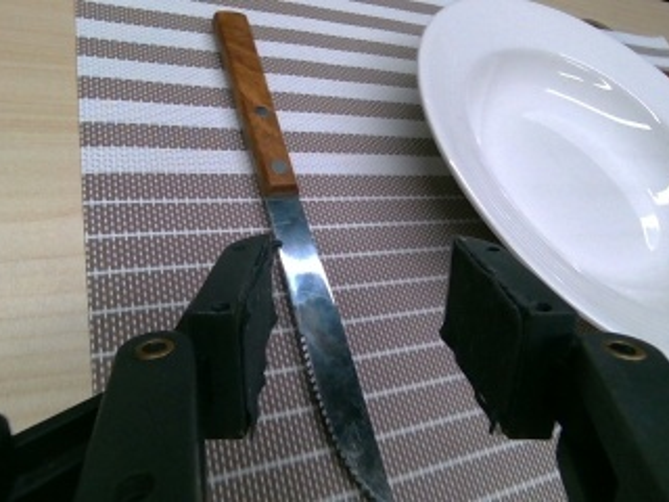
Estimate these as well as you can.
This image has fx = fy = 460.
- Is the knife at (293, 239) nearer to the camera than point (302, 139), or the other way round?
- the knife at (293, 239)
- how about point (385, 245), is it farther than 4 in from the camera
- yes
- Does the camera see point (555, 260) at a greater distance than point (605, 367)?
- yes
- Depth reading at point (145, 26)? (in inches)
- 7.6 in
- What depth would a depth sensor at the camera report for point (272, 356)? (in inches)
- 5.6 in
